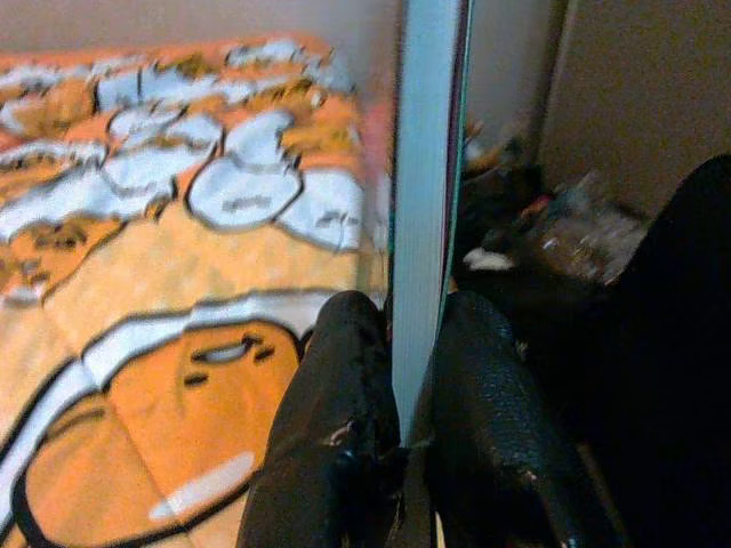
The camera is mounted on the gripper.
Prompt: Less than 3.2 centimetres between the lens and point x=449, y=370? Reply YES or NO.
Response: NO

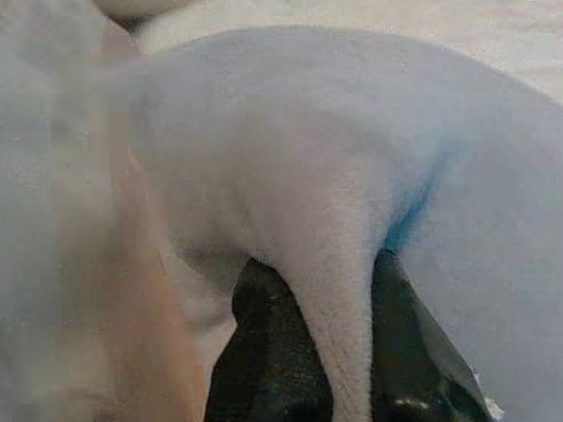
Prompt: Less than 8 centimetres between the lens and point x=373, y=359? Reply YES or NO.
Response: YES

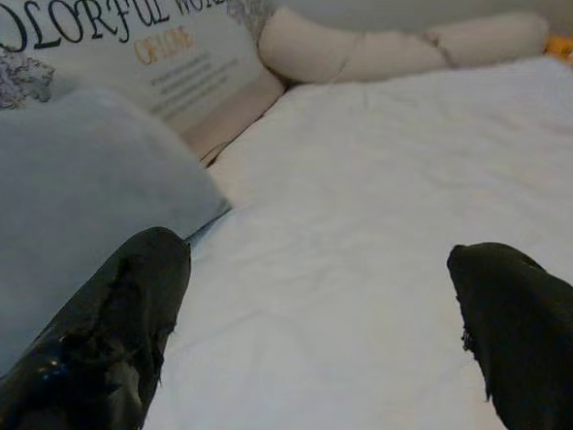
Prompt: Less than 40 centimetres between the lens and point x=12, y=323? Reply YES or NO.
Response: YES

